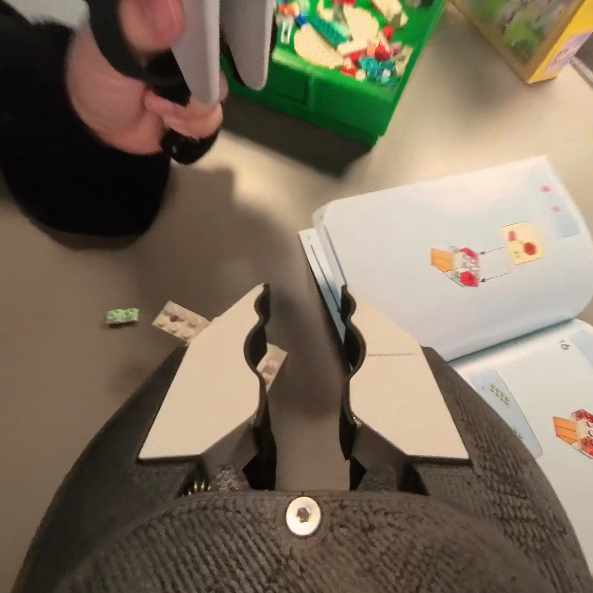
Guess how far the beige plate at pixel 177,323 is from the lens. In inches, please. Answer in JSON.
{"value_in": 6.5}
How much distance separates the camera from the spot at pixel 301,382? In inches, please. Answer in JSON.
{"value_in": 7.1}
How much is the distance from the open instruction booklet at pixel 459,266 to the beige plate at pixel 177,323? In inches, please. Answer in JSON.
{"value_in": 6.6}
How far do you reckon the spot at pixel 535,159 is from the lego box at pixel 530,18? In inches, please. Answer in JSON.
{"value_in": 6.0}
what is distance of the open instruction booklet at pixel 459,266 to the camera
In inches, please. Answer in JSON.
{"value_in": 6.8}
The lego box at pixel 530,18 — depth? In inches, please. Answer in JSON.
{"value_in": 11.6}
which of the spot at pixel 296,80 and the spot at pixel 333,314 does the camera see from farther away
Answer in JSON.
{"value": "spot at pixel 296,80"}
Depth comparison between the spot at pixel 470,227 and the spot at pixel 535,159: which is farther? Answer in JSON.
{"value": "spot at pixel 535,159"}
